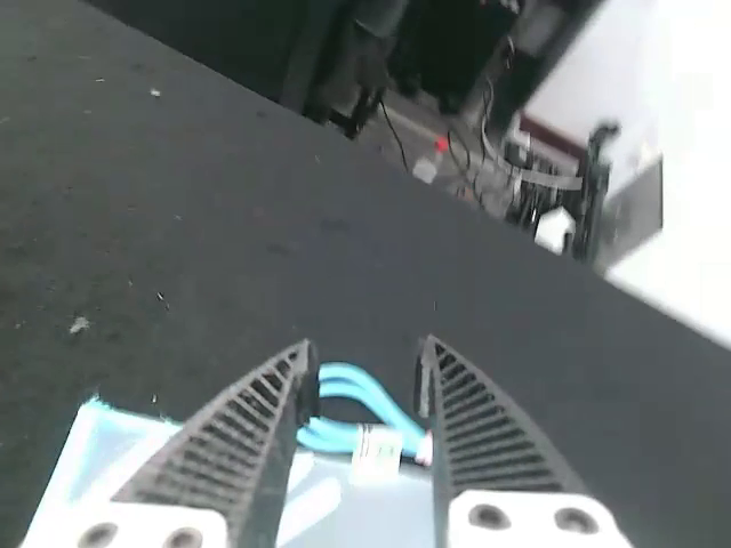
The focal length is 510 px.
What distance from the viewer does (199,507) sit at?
7.8cm

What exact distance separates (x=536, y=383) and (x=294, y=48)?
0.468 metres

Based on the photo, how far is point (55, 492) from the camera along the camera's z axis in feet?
0.831

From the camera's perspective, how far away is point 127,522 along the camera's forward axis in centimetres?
7.3

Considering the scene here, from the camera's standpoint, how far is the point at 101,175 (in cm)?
35.3

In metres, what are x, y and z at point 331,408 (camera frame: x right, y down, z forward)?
(-0.026, 0.082, 0.314)

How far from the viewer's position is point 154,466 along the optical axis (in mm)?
85

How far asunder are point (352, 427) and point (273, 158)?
216 mm

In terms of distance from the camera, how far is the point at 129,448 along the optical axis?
27.2 cm

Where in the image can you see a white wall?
(675, 171)

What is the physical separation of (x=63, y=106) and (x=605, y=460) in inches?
17.90

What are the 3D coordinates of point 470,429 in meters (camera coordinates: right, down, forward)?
(0.018, 0.029, 0.096)

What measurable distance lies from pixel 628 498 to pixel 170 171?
0.384 metres

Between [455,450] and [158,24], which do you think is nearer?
[455,450]

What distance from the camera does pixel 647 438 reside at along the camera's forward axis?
366 mm

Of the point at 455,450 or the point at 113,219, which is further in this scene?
the point at 113,219

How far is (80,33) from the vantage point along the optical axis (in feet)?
1.353

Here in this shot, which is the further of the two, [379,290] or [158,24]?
[158,24]
